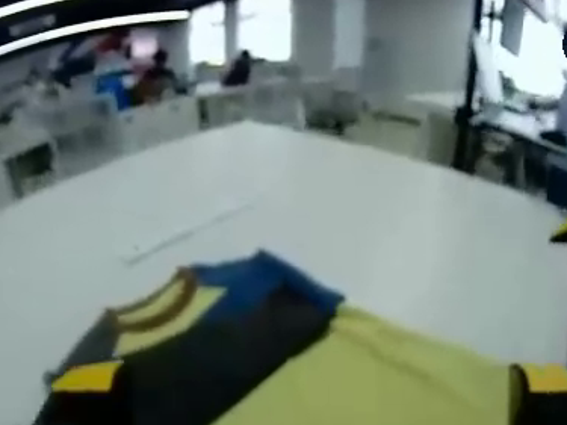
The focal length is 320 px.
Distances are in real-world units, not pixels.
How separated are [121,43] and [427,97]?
5.357 meters

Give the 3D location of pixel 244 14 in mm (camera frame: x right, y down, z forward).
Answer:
(-787, -3551, 4970)

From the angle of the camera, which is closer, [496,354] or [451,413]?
[451,413]

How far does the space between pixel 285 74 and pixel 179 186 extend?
2.617 metres

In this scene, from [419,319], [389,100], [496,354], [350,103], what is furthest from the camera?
[389,100]

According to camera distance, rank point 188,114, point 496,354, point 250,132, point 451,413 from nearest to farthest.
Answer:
point 451,413 → point 496,354 → point 250,132 → point 188,114

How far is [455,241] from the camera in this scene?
472mm

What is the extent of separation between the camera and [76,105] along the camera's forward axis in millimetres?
1467

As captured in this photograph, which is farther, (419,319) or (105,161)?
(105,161)

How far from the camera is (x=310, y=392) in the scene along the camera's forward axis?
0.262 m

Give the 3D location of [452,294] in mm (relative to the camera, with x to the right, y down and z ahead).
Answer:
(217, 104, 364)

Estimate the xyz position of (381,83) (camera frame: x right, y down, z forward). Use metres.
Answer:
(1.465, -2.006, 4.525)

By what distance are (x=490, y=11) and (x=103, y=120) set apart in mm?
2245

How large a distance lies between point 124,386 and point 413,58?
16.309 feet

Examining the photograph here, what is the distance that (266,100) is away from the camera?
102.10 inches

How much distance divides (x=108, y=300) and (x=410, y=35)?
4.921 metres

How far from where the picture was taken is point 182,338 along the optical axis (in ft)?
1.057

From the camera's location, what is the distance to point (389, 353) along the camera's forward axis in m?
0.292

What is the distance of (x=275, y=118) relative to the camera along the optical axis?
2.593 m

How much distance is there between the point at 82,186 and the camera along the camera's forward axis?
753 millimetres

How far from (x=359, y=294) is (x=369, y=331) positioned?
68 millimetres

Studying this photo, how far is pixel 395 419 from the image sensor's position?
22.6 cm

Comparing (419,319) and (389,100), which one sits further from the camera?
(389,100)
